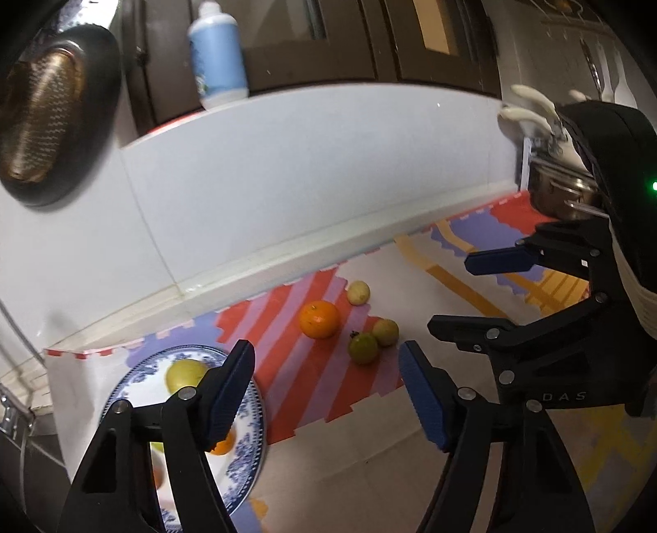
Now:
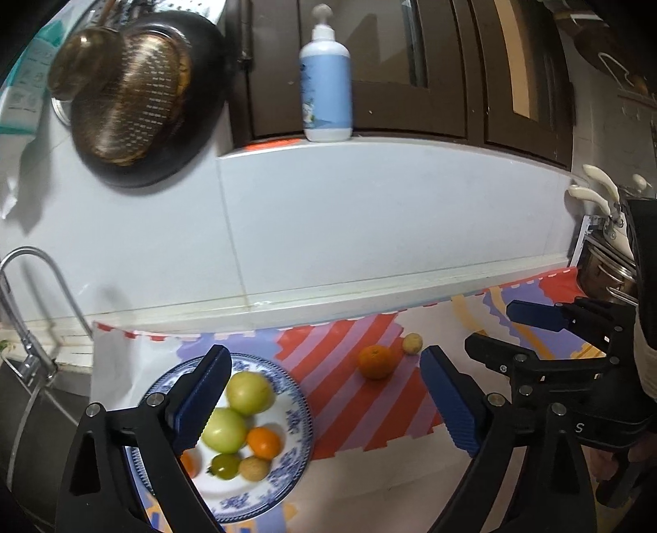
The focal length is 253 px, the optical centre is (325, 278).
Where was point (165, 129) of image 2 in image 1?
[68, 135]
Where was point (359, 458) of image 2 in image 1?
[323, 431]
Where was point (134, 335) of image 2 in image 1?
[85, 355]
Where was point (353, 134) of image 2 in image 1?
[251, 95]
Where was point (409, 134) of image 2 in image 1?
[312, 85]
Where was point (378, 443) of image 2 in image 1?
[341, 410]
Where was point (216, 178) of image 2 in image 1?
[123, 170]
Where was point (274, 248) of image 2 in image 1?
[190, 226]
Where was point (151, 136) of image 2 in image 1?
[57, 145]
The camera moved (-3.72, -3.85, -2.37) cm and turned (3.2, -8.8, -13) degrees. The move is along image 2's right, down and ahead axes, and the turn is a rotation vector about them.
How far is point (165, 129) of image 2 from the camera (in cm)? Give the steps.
In image 1: (68, 135)
Lens distortion: too large to triangulate
Depth ≈ 18.0 cm
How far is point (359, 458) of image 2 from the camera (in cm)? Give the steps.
In image 1: (323, 431)
Lens distortion: too large to triangulate
Depth ≈ 19.6 cm
